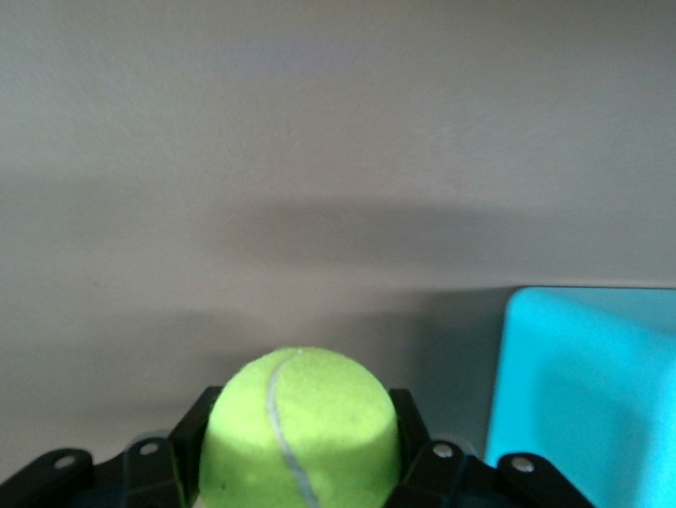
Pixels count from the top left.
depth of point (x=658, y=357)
The camera is 0.136m from point (x=658, y=357).
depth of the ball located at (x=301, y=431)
The camera is 0.115m from the ball located at (x=301, y=431).
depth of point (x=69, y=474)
The camera is 0.101m from point (x=69, y=474).
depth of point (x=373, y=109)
The camera is 0.187m from point (x=373, y=109).
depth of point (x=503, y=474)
The camera is 0.103m from point (x=503, y=474).
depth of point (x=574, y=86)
The camera is 0.202m from point (x=574, y=86).
